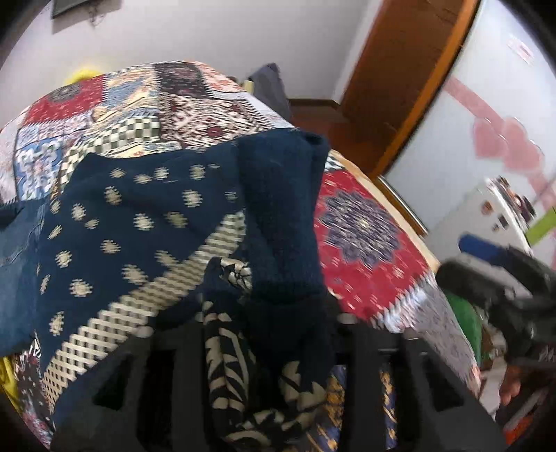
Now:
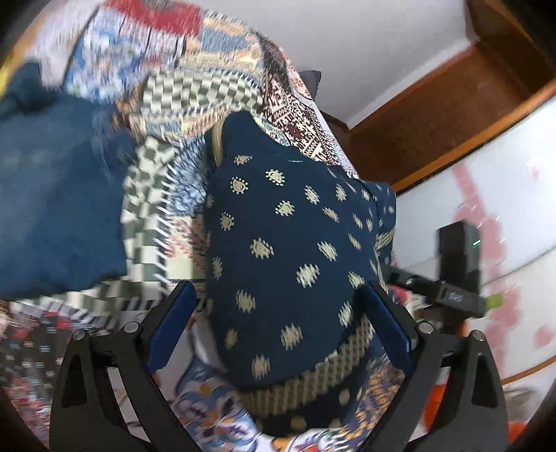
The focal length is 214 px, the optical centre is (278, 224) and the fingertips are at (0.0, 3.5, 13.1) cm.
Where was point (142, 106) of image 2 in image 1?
[61, 186]
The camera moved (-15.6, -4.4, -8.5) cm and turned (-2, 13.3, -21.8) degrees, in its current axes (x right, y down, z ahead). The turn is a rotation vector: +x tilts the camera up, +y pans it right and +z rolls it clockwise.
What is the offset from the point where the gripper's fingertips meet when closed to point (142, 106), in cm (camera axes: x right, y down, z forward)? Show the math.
In image 1: (61, 186)
Lens distortion: too large to triangulate
Depth by eye ≈ 20.2 cm
Right of the camera ≈ -17.6 cm
Down from the camera ≈ -15.2 cm
Offset = (right, down, depth) − fingertips = (-17.6, -15.2, 20.2) − (0.0, 3.5, 13.1) = (-17.6, -18.7, 7.1) cm
Between the fingers? no
